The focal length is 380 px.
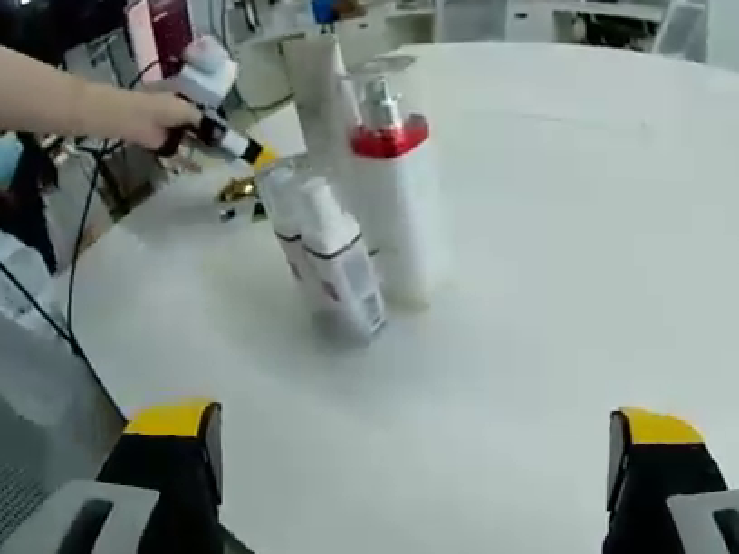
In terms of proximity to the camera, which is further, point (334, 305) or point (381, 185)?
point (334, 305)

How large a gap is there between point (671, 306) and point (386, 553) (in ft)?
0.791

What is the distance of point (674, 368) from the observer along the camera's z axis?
7.01 inches

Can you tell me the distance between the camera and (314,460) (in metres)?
0.204

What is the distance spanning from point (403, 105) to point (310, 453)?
20.3 cm

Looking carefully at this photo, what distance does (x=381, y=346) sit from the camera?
0.839 feet

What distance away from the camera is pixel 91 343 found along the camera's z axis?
327 mm

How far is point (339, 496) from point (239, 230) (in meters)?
0.312

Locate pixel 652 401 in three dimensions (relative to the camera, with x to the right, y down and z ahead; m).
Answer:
(0.163, 0.080, 0.171)

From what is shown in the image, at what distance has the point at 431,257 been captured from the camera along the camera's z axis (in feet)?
0.809

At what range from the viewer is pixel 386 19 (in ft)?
7.204

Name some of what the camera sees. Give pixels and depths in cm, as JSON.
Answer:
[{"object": "taller plain white bottle", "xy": [325, 104], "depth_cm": 20.6}, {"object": "round white table", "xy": [667, 272], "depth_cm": 23.0}, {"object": "red collar", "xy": [390, 140], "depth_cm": 19.1}]

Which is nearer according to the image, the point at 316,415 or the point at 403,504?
the point at 403,504

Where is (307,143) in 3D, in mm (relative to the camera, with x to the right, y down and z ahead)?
(-43, -87, 240)

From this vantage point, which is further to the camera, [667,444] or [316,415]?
[316,415]

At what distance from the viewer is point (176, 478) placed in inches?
2.77

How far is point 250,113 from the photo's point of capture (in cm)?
345.6

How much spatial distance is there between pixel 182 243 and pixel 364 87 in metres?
0.340
